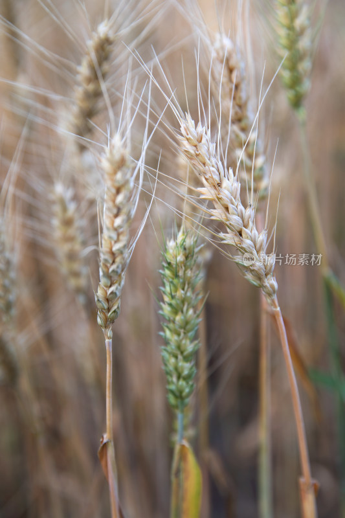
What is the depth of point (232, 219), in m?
0.448
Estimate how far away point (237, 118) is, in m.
0.505
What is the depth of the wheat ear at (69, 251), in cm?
55.4
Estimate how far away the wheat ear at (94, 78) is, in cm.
53.4
